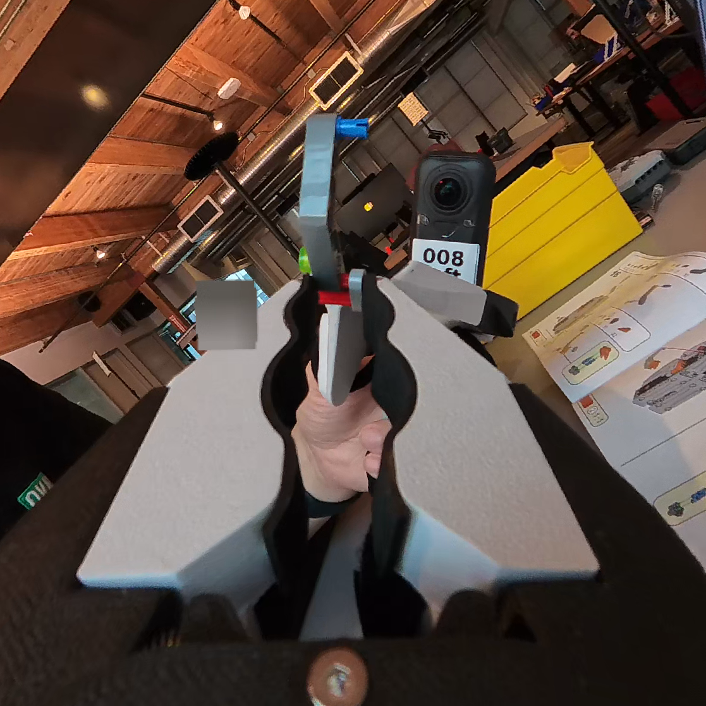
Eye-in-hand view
Of the yellow bin at column 555, row 219 and the grey bent beam at column 318, row 193, which lies nearer to the camera? -> the grey bent beam
How far is the blue pin at column 352, row 128 from the grey bent beam at column 318, row 193, in cm? -> Looks like 2.0 cm.
Which is the closer of the two, the point at column 304, row 439 or the blue pin at column 352, row 128? -> It's the blue pin at column 352, row 128.
is the camera less than 40 cm away from the point at column 330, row 315 -> yes
What's the camera depth reading for the point at column 189, row 435, in cm? -> 8.4 cm, roughly.
Is the point at column 498, row 270 in front of the point at column 0, row 576, as seen from the camera? -> no
How far does the camera sit from the point at column 222, row 470, in cm? -> 7.8 cm.
what is distance of the point at column 338, row 442 to the camera
Answer in cm. -> Its depth is about 29.0 cm.
